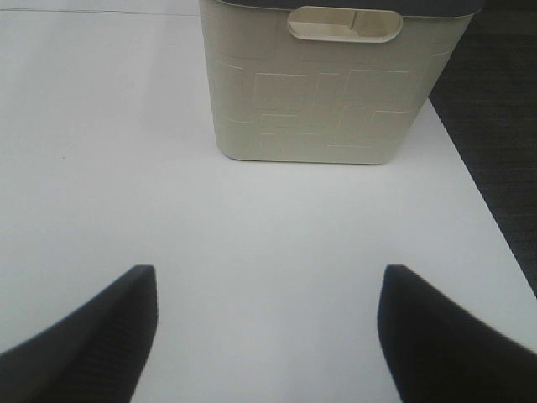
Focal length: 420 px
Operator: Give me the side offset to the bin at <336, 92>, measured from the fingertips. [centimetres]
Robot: Probably 6.1 centimetres to the right.
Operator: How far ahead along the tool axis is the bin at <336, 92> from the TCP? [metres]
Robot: 0.245 metres or so.
